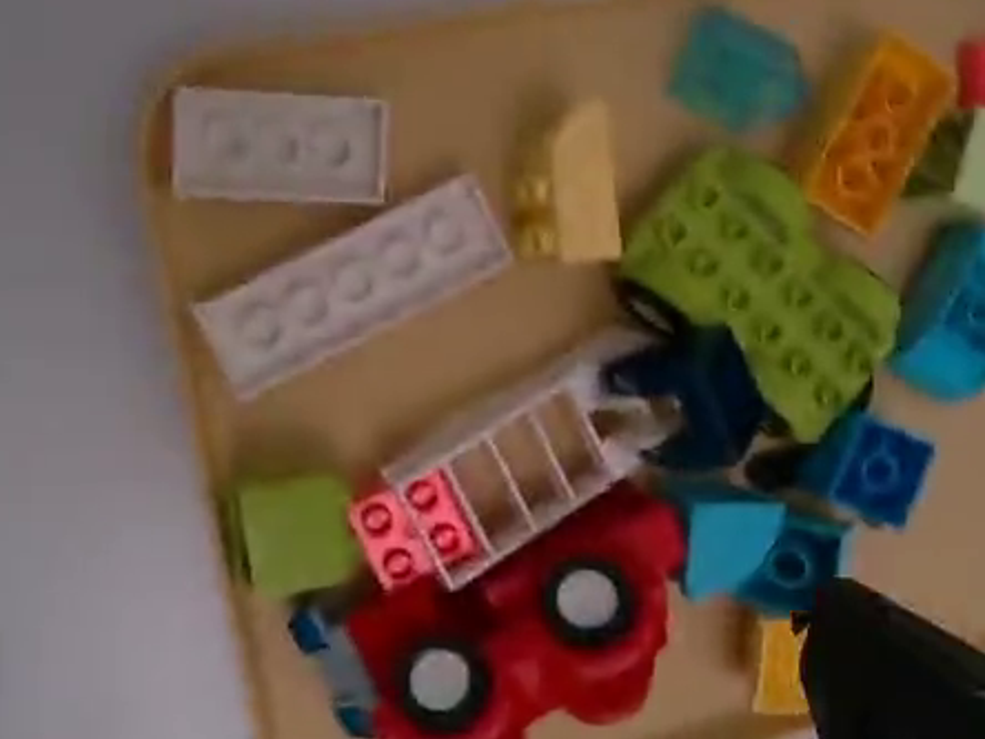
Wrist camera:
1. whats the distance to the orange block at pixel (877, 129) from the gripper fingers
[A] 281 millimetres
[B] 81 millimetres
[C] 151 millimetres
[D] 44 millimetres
A
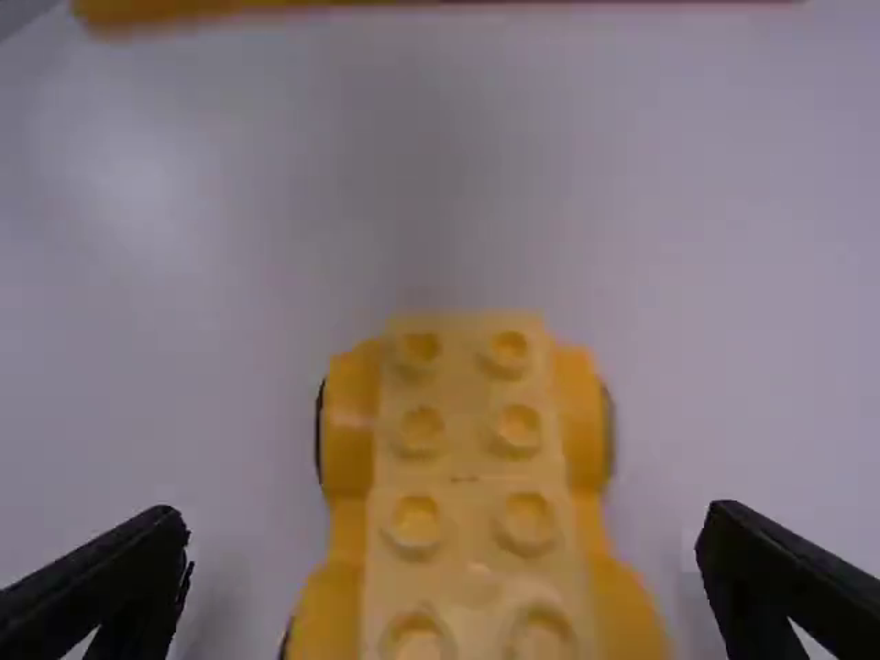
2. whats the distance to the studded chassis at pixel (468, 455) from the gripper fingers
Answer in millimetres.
16 millimetres
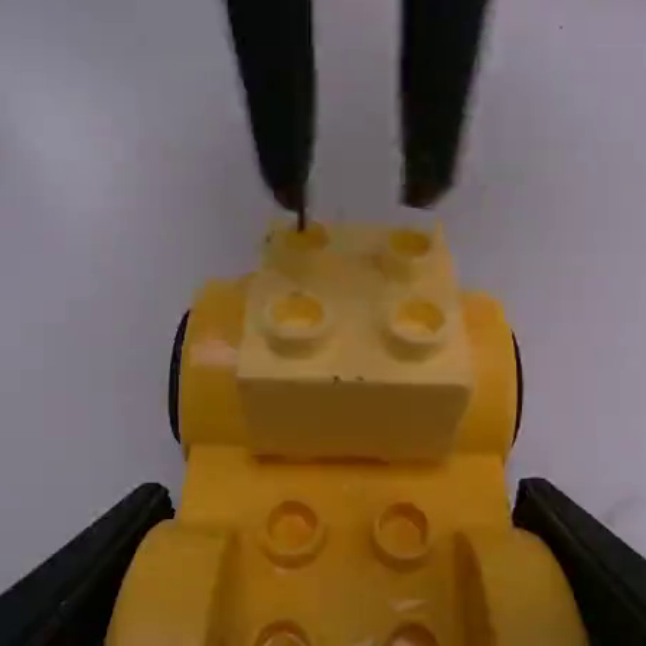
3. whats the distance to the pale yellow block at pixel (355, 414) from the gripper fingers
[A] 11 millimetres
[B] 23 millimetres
B
